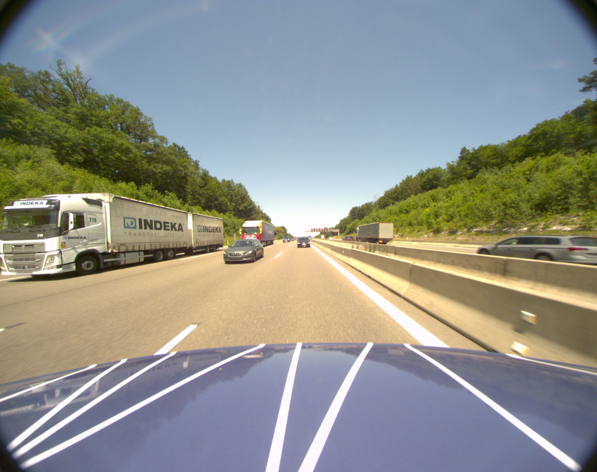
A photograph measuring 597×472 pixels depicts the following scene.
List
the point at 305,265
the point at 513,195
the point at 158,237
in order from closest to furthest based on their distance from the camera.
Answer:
the point at 305,265 < the point at 158,237 < the point at 513,195

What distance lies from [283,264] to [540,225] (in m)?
36.9

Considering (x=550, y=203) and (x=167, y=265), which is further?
(x=550, y=203)

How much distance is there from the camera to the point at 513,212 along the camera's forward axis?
30.5m

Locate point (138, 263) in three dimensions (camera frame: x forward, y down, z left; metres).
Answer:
(12.85, 1.52, 9.87)

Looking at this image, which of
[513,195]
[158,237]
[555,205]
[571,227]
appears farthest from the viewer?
[513,195]

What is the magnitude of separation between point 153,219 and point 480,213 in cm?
4793

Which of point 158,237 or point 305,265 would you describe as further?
point 158,237

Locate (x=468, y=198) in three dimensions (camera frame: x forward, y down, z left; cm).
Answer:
(4639, -882, -3741)

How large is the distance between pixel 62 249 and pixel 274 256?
464 inches

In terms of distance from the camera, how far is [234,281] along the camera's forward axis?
8006 millimetres

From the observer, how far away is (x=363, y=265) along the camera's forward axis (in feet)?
28.1

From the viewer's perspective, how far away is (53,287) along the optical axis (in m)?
8.09

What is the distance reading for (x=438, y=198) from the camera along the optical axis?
200ft

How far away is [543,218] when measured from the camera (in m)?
28.4

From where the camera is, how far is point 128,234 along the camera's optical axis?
474 inches

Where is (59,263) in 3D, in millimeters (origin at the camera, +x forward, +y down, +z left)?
(8810, 1060, 10096)

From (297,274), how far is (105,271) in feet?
36.0

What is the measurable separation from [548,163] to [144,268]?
56.3 meters

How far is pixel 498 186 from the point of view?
44437mm

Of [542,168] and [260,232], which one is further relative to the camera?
[542,168]

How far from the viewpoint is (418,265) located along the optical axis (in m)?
8.71

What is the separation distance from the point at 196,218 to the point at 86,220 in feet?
33.1
